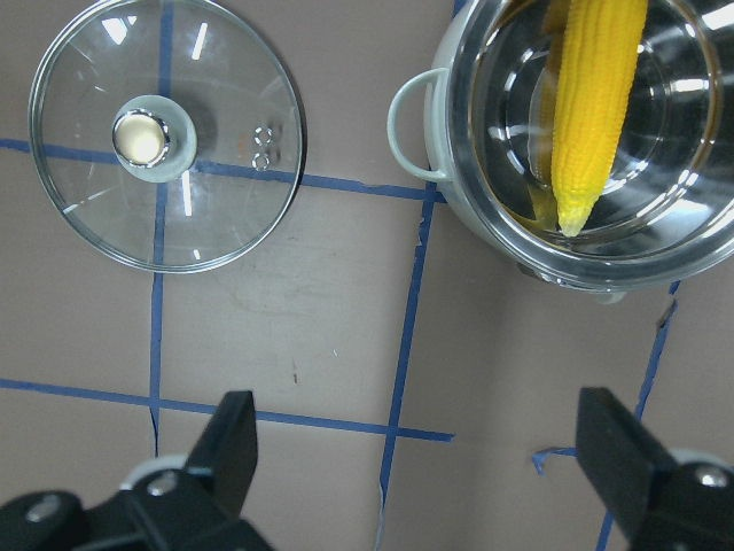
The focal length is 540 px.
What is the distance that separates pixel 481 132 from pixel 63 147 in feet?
1.18

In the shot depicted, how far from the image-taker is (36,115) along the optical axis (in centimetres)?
45.3

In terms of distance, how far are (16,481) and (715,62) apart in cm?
73.4

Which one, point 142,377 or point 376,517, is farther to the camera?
point 376,517

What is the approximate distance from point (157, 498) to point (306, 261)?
1.325 ft

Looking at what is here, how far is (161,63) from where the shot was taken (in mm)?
455

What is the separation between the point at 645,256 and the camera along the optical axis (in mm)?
370

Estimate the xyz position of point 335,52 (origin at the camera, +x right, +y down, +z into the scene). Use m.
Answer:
(-0.034, -0.186, 0.450)

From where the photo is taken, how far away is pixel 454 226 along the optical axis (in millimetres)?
484

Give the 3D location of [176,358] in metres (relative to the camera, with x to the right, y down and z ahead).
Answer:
(-0.194, 0.083, 0.520)

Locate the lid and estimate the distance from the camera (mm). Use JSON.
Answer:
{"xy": [218, 195], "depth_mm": 482}

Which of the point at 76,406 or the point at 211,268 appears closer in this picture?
the point at 211,268

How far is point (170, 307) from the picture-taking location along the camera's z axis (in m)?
0.51

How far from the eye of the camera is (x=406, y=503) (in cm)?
55.6

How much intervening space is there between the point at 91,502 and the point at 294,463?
0.22 metres

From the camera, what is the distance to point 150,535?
0.09 m

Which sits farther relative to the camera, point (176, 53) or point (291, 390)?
point (291, 390)

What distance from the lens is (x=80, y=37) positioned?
44.9 centimetres
